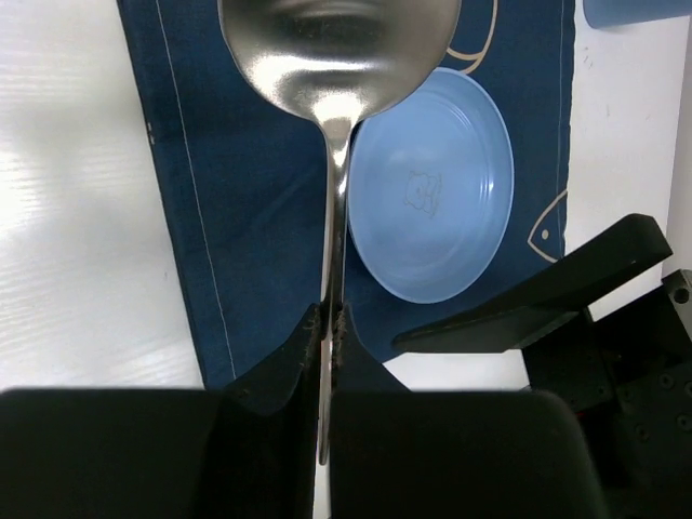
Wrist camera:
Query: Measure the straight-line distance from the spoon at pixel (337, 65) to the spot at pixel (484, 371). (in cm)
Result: 45.3cm
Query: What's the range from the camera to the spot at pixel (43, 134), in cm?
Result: 22.9cm
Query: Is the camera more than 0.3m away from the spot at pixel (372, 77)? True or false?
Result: false
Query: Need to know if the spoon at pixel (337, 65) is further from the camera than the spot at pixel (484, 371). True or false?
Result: false
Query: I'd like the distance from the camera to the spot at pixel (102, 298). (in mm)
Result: 259mm
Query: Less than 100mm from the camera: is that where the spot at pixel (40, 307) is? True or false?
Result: false
